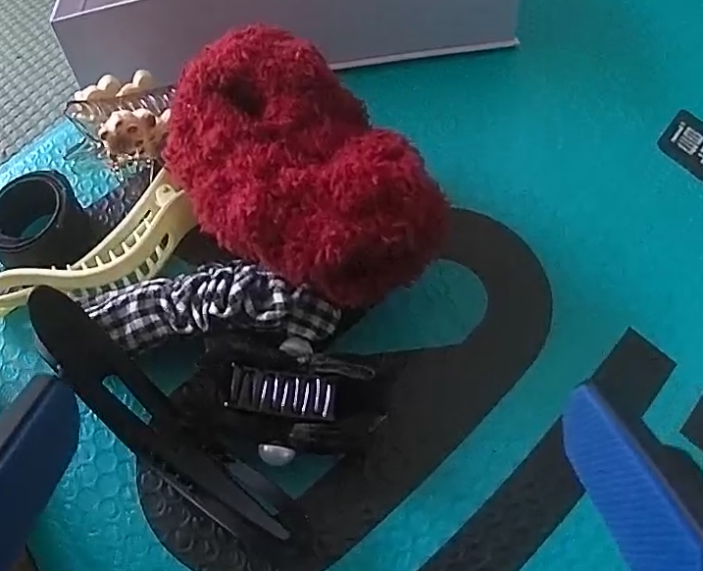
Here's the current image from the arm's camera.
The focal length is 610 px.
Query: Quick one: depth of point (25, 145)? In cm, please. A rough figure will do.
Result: 28 cm
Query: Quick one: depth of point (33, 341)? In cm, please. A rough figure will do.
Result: 22 cm
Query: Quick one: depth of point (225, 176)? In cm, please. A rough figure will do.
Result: 18 cm
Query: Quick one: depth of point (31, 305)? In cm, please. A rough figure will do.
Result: 17 cm
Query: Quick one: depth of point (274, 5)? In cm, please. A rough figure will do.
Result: 24 cm
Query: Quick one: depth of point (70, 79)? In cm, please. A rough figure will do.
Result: 30 cm
